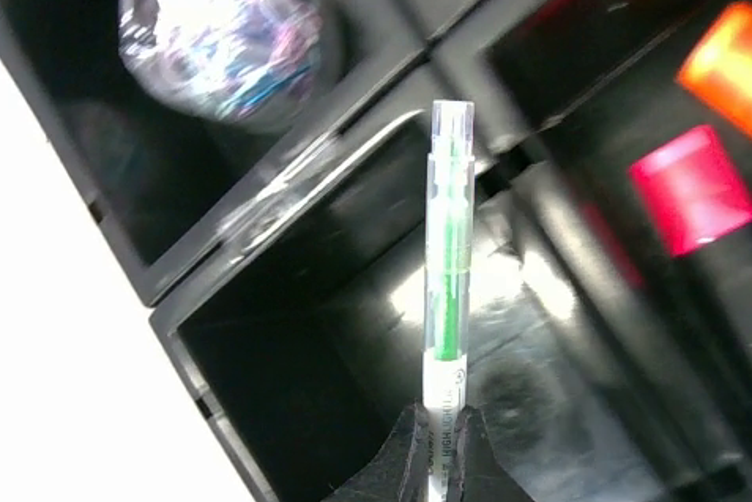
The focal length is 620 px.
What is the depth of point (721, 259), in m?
0.19
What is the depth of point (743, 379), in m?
0.20
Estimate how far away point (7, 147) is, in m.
0.31
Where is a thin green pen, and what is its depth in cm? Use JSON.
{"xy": [450, 270], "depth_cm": 13.3}
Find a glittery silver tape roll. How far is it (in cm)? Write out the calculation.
Position in the image: (219, 33)
Endpoints: (119, 51), (320, 51)
Apparent size = 320 − 119 = 201 px
Actual size ≈ 6.8 cm
Depth = focal length × actual size ÷ apparent size = 620 × 6.8 ÷ 201 = 21.0 cm
